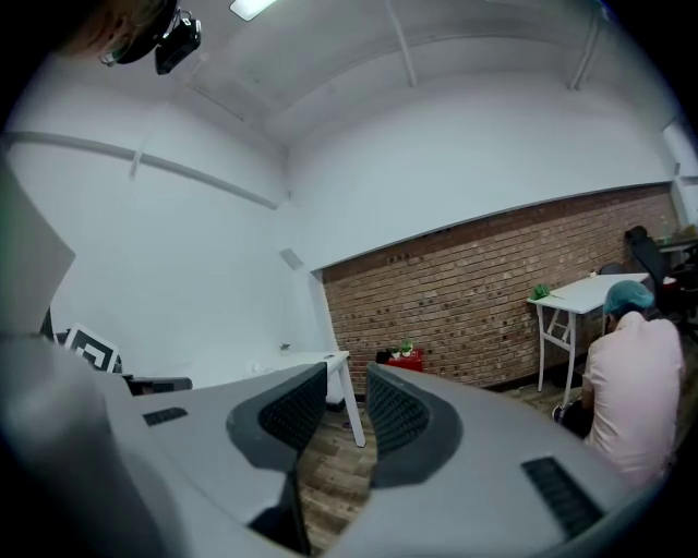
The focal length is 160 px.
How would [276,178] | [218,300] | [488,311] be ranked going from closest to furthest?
[218,300]
[488,311]
[276,178]

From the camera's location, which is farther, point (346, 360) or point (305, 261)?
point (305, 261)

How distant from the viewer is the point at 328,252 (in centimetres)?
139.8

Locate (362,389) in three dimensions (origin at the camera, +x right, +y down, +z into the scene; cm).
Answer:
(13.2, 103.7, 142.8)

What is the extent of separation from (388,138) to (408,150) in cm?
23.1

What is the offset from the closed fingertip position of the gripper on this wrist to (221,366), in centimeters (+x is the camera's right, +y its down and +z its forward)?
(-72.9, 43.6, 64.8)

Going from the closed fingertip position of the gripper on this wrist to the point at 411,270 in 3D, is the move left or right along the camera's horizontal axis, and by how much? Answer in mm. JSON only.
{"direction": "right", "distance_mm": 497}

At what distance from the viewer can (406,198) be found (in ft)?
3.64

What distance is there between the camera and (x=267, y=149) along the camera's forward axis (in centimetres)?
137.9

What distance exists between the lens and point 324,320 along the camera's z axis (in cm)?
150.1

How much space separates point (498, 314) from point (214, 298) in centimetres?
192.5

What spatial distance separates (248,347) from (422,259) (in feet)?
4.56

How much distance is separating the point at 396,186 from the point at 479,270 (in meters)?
0.88

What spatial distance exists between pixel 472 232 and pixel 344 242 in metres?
1.01

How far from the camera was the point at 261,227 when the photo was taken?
1.28 m

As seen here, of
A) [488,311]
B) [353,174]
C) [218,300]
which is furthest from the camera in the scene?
[353,174]

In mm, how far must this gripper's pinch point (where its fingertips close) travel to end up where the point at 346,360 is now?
934

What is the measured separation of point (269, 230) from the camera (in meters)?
1.36

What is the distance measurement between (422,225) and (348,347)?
1.21 meters

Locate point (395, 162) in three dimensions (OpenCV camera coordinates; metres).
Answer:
(0.370, -0.956, 1.122)

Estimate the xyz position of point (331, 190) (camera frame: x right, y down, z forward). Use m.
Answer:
(-0.162, -0.838, 1.375)

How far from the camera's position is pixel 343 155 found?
1.32m

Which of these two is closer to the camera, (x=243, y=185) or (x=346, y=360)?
(x=346, y=360)

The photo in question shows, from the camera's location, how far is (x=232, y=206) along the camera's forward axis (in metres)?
1.06

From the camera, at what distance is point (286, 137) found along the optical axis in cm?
148.0

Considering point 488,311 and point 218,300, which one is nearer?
point 218,300

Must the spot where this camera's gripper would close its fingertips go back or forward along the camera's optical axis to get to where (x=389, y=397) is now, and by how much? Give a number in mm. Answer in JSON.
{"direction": "back", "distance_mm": 29}
